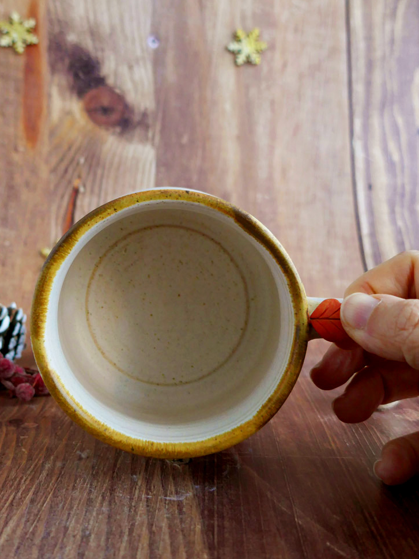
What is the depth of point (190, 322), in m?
0.174
